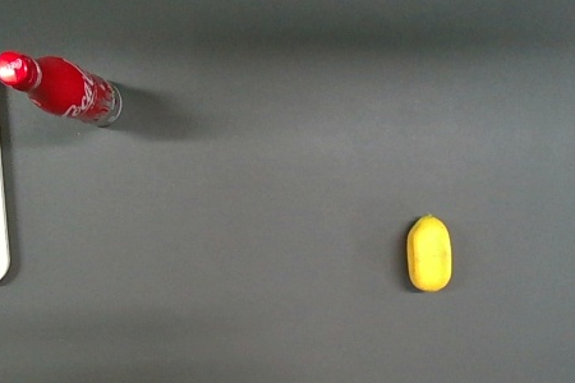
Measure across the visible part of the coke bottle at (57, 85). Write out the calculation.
True size ≈ 4.9 cm
Edge pixels: (45, 110), (70, 62)
Size in pixels = √((70 − 45)² + (110 − 62)²) = 54 px
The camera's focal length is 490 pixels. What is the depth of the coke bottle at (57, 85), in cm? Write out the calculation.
Depth = focal length × true size ÷ size in pixels = 490 × 4.9 ÷ 54 = 44.5 cm
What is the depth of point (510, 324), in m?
0.611
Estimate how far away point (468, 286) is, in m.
0.602
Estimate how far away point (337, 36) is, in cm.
55.3
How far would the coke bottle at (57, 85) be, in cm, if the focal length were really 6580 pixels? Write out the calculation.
Depth = focal length × true size ÷ size in pixels = 6580 × 4.9 ÷ 54 = 597.1 cm
